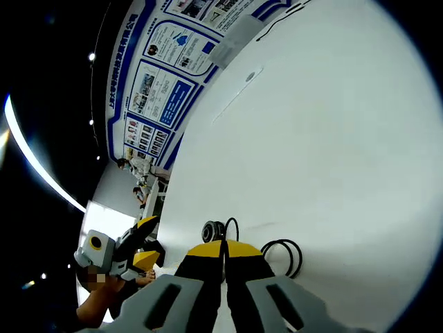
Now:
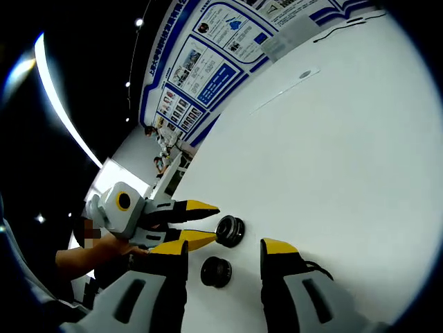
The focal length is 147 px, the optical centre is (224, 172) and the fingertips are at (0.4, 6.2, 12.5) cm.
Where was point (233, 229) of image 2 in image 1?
[215, 232]
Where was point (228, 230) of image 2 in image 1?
[210, 234]
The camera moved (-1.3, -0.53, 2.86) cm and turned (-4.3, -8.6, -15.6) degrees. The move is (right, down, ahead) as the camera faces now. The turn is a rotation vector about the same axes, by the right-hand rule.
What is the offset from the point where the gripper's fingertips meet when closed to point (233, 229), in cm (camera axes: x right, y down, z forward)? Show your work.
Match in image 1: (215, 232)
Lens distortion: too large to triangulate
Depth by eye ≈ 17.1 cm
Right of the camera ≈ 1.2 cm
Down from the camera ≈ 7.1 cm
Offset = (right, down, depth) - fingertips = (1.2, 7.1, 17.1) - (0.4, 6.2, 12.5) = (0.8, 0.9, 4.6) cm
Is that point where the fingertips would close? no
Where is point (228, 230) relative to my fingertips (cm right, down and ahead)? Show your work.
Match in image 1: (210, 234)
Lens distortion: small
Corrected for the turn = (210, 234) rotated by (4.3, 8.6, 15.6) degrees = (218, 218)
Shift in y = 218 - 230 = -12 px
Pixels from centre = 218 - 172 = 46 px
Depth = (focal length * move down - pixels from centre * move ahead) / shift = (147 * (-0.53) - 46 * 2.86) / (-12) = (-77.91 - 131.56) / (-12) = -209.47 / (-12) = 17.5 cm
Right of the camera ≈ 0.5 cm
Down from the camera ≈ 7.4 cm
Offset = (right, down, depth) - fingertips = (0.5, 7.4, 17.5) - (0.4, 6.2, 12.5) = (0.1, 1.2, 5.0) cm
Is that point where the fingertips would close? no
